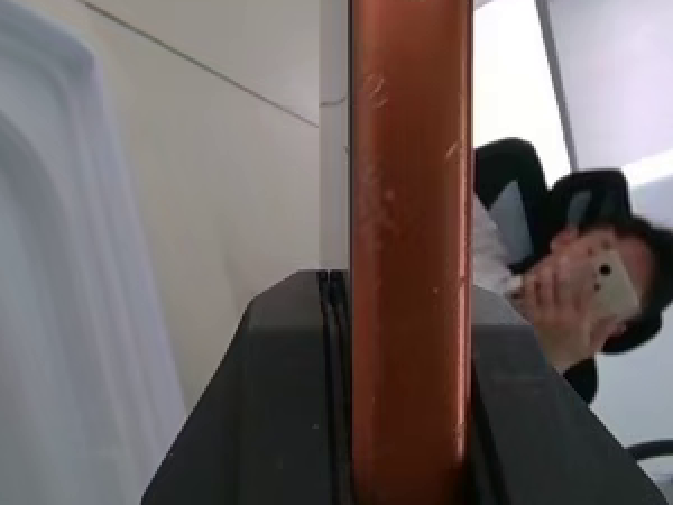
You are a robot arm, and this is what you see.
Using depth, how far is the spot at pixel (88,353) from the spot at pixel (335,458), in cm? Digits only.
18.2
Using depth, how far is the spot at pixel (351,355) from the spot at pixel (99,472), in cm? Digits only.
17.4
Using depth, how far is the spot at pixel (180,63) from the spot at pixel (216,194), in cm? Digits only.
6.0
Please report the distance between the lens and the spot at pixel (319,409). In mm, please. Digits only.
71
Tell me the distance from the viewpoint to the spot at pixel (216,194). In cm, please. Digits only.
37.2
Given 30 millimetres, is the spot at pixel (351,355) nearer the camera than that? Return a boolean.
false
